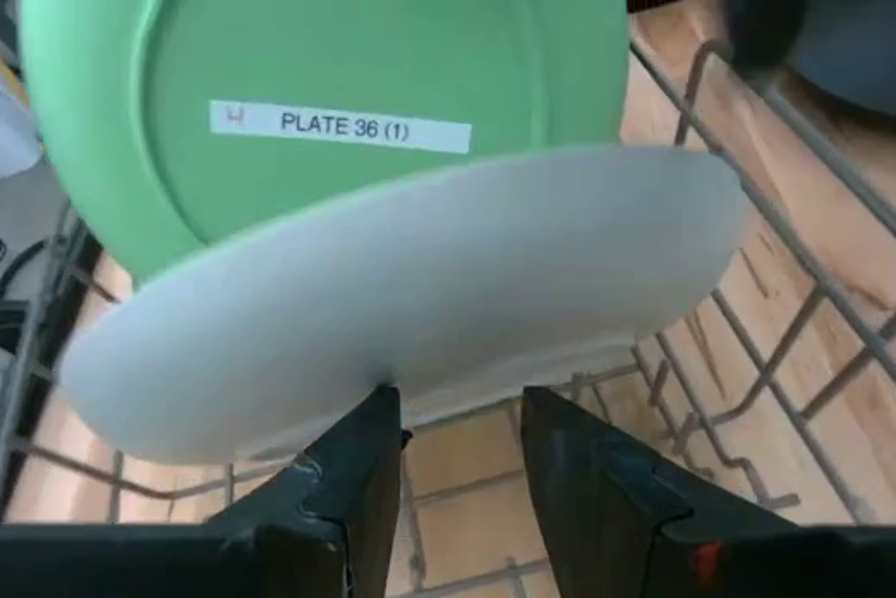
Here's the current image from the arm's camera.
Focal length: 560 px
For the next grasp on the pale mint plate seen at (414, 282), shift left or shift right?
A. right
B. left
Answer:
B
